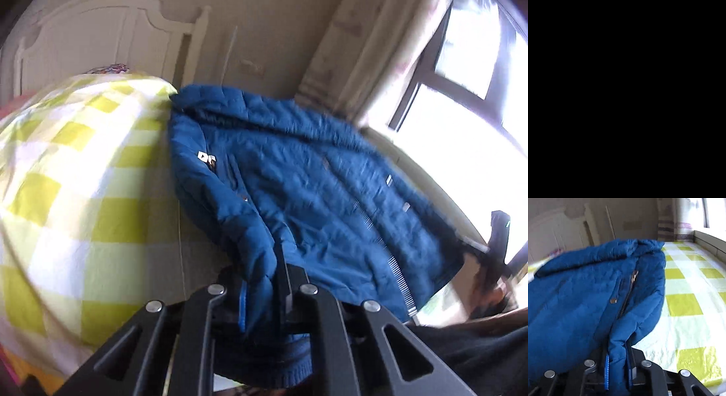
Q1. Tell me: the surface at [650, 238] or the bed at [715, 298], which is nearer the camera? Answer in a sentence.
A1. The bed at [715, 298] is nearer the lens.

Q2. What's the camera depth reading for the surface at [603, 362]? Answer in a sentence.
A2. It's about 8.0 cm away.

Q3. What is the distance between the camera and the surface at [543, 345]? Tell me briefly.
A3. Close to 13.2 cm.

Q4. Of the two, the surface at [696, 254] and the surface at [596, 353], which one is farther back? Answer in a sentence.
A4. The surface at [696, 254] is more distant.

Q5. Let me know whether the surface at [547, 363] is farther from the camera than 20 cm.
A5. No.

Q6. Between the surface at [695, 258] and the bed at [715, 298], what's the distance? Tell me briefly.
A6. 23.3 cm

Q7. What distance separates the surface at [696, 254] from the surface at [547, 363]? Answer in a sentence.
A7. It's about 50.8 cm.

